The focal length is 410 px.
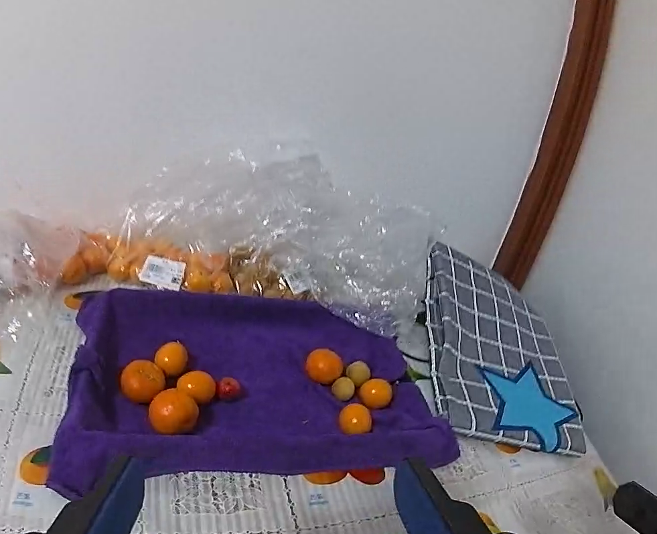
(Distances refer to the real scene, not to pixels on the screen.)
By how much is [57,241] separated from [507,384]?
620 millimetres

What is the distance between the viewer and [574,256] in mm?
682

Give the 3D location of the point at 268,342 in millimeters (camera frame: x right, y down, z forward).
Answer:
(-70, 87, 470)

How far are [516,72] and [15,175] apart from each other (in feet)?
2.738

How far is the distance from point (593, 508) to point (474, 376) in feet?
0.792

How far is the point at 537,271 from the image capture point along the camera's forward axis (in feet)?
2.520

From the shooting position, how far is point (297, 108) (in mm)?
577

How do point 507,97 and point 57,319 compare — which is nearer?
point 57,319

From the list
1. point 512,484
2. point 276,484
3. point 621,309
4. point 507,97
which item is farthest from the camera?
point 507,97

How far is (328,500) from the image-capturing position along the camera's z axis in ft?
1.021

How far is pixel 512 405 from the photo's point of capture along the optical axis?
47.0 cm

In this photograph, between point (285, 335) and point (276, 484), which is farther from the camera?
point (285, 335)

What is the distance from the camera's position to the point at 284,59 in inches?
21.07

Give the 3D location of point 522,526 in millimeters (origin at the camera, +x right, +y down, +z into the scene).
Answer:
(214, 249, 330)

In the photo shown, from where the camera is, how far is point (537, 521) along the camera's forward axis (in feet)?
1.110

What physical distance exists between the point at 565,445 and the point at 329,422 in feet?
1.051

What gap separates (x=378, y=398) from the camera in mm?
406

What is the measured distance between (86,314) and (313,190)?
0.345 m

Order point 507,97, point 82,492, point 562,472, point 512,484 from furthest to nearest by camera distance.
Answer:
point 507,97 > point 562,472 > point 512,484 > point 82,492

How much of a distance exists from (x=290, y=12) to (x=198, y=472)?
0.575 metres

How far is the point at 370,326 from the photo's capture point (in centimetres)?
50.0

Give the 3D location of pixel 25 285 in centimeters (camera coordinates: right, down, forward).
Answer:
(-33.4, 0.5, 37.0)

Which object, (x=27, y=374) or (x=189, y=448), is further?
(x=27, y=374)
